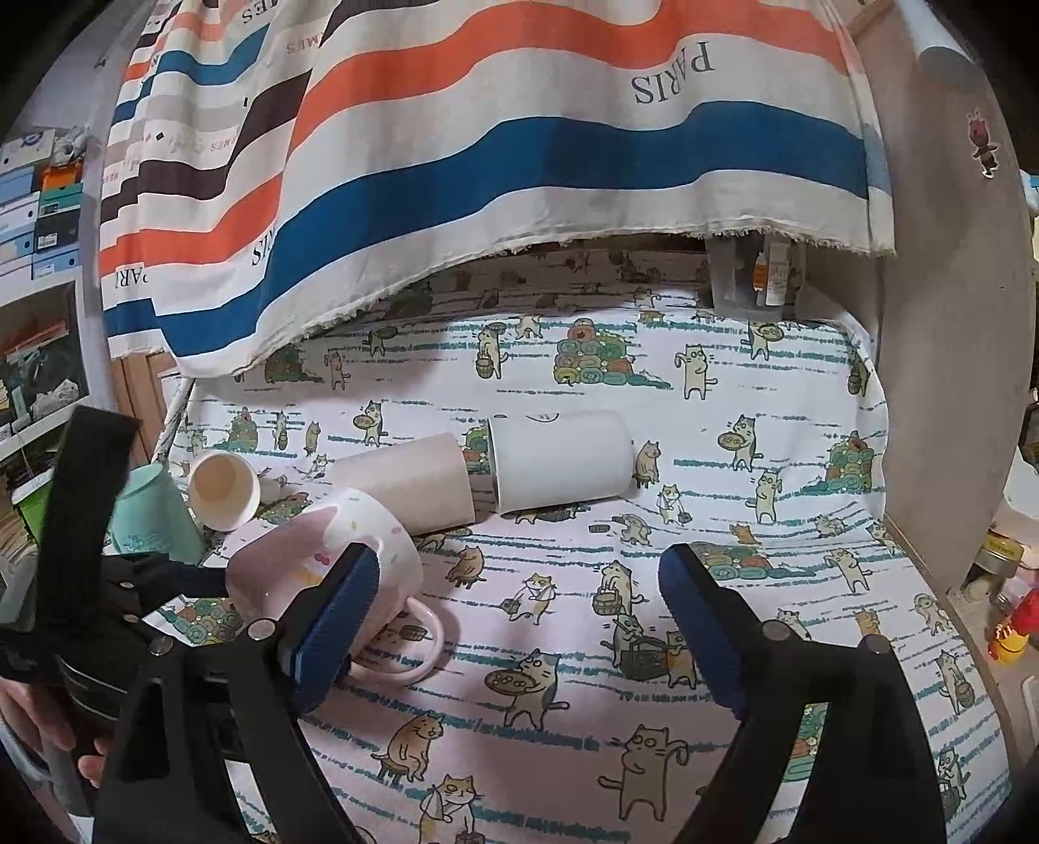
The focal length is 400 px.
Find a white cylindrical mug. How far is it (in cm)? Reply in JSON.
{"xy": [564, 458], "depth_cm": 29.9}
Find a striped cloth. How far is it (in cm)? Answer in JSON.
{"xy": [304, 156], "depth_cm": 25.6}
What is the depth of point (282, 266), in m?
0.295
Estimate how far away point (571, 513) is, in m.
0.326
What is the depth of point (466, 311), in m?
0.443
